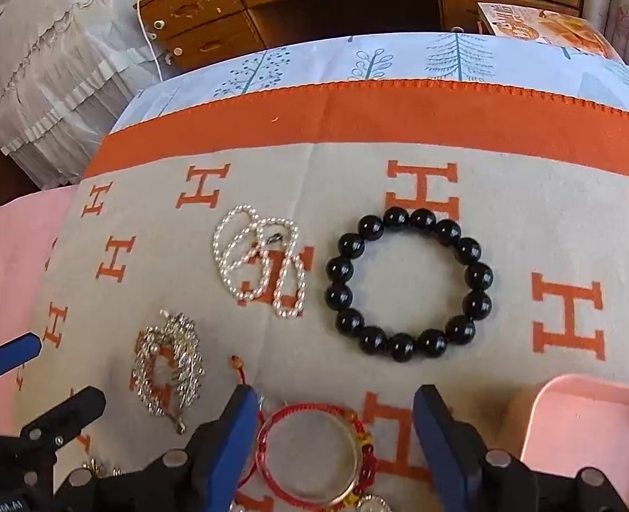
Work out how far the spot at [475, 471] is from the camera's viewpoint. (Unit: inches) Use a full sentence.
The z-distance from the camera to the spot at [475, 471] is 2.4 in.
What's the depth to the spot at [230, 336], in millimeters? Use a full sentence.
Seen from the camera, the spot at [230, 336] lies at a depth of 201 mm.
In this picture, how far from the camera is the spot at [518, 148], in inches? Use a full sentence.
Along the camera's viewing axis, the spot at [518, 148] is 7.7 in out.
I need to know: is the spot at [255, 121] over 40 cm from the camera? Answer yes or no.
No.
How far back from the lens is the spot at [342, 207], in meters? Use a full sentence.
The estimated depth of the spot at [342, 207] from the camera is 0.215 m.
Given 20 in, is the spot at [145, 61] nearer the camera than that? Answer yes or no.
No.
